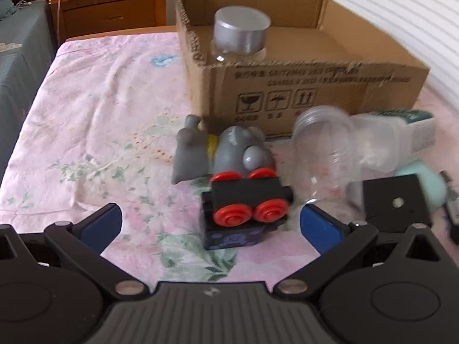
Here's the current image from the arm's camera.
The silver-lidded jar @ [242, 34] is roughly 3.7 cm across.
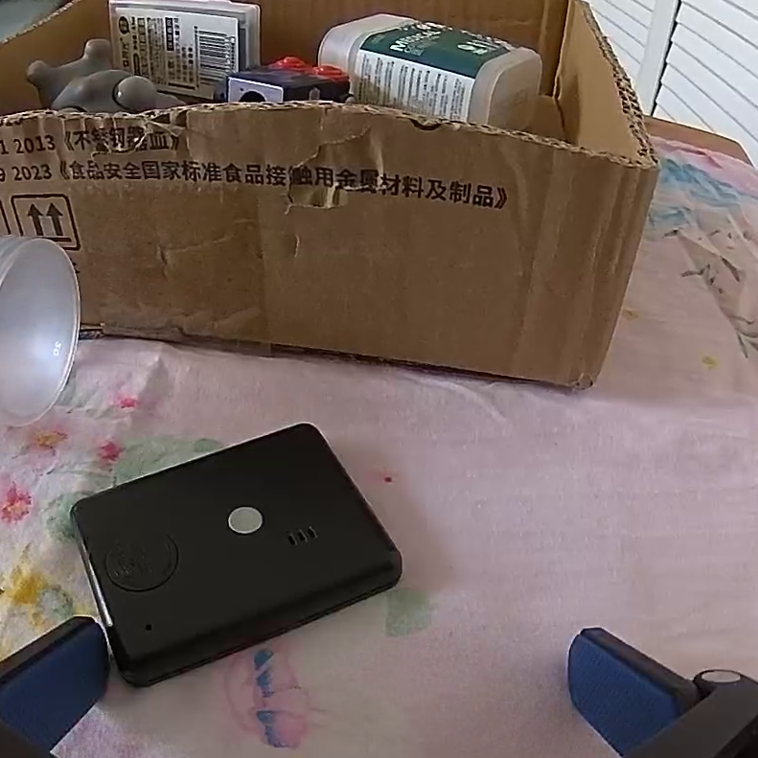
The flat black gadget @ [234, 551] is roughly 6.6 cm across.
